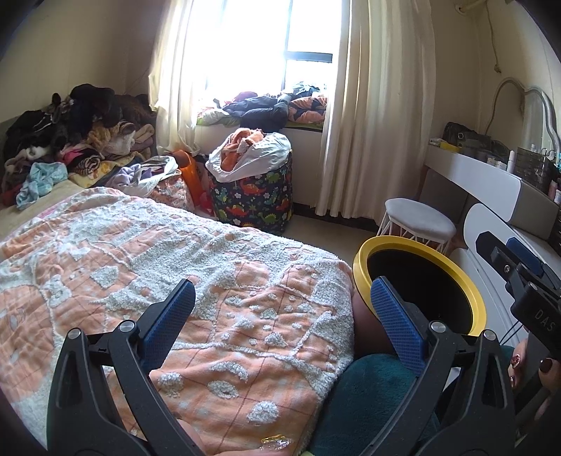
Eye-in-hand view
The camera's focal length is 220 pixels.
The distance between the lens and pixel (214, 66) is 1.66 m.
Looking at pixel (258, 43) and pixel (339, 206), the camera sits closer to pixel (339, 206).
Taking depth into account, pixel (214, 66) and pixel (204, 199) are 1.37 m apart.
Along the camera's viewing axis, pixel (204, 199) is 1.63 m out.
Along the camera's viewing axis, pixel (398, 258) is 0.40 m out.
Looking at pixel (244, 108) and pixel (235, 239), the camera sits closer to pixel (235, 239).
